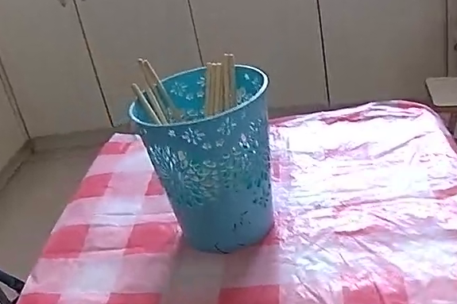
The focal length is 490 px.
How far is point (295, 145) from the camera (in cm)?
65.2
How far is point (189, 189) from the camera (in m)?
0.452
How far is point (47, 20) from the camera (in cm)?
140.0
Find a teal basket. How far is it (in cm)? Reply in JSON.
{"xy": [211, 166], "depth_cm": 43.4}
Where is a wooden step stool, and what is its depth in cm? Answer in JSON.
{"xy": [454, 98], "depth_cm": 107.1}
